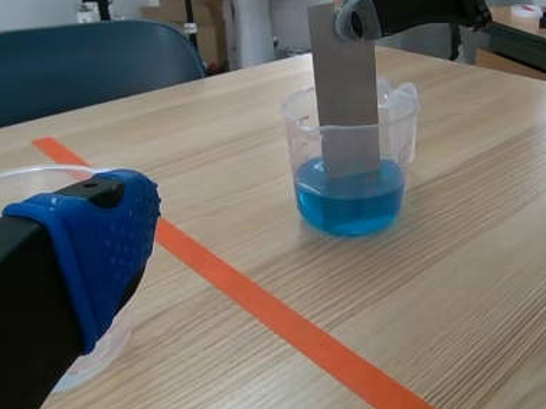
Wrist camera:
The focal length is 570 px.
Estimate the camera's range to the spot at pixel (487, 149).
[A] 51.5 centimetres
[B] 33.7 centimetres
[A]
Which has more distance from the camera: the spot at pixel (71, 9) or the spot at pixel (388, 300)?
[A] the spot at pixel (388, 300)
[B] the spot at pixel (71, 9)
[B]
Kindly provide the distance between the spot at pixel (173, 291) and the spot at pixel (388, 300).
[A] 4.2 centimetres
[B] 12.8 centimetres
[C] 22.5 centimetres
[D] 7.3 centimetres
[B]
From the camera's point of view, which is nearer: the spot at pixel (399, 98) or the spot at pixel (52, 12)?
[A] the spot at pixel (52, 12)
[B] the spot at pixel (399, 98)
[B]
